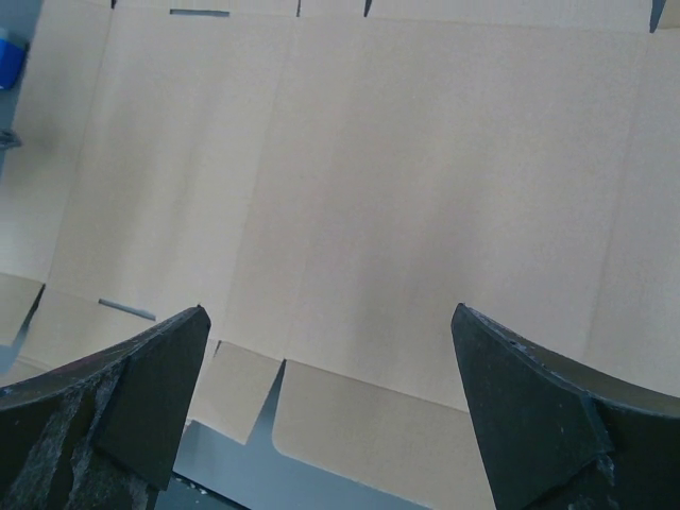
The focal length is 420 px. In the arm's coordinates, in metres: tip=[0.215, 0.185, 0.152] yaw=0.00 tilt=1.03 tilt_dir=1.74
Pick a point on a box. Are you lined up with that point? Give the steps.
Box: at (329, 174)
Spot straight below the gripper: (390, 315)
Error right in the picture ≈ -0.042 m
Error up in the picture ≈ 0.102 m
Picture right, in the arm's axes = (cos(yaw), sin(yaw)) = (cos(0.00), sin(0.00)) = (1.000, 0.000)
Picture up, in the arm's axes = (-sin(yaw), cos(yaw)) = (0.000, 1.000)
Move = error right × picture right + error up × picture up = -0.042 × (1.000, 0.000) + 0.102 × (0.000, 1.000) = (-0.042, 0.102) m
Goal = tip + move = (0.215, 0.185) + (-0.042, 0.102) = (0.173, 0.287) m
Distance to move = √((-0.042)² + 0.102²) = 0.110 m
Lined up (within 0.02 m)? 0.110 ≥ 0.02, so no
